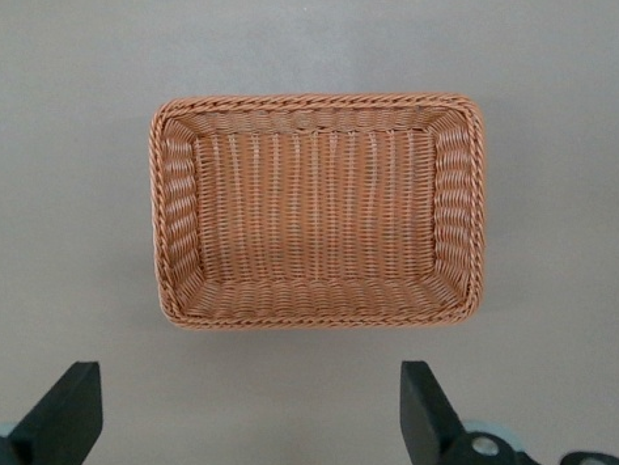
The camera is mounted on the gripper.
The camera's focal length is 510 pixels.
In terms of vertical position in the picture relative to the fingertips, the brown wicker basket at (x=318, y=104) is further up.
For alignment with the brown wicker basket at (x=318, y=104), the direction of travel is right.
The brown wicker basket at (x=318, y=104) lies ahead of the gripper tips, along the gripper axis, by 14 inches.
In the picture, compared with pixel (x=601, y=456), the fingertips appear higher.
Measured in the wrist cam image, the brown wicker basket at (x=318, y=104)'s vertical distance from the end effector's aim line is 4 inches up.
